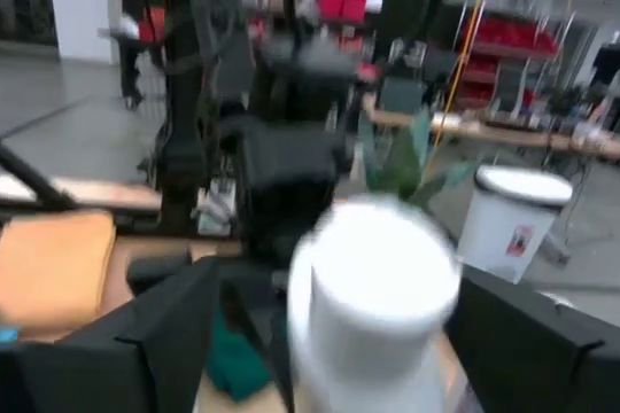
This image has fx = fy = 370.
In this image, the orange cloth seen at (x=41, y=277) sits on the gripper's left.
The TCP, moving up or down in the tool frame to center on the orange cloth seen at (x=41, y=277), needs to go 16.9 centimetres down.
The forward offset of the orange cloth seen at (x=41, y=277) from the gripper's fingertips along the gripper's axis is 27.5 centimetres.
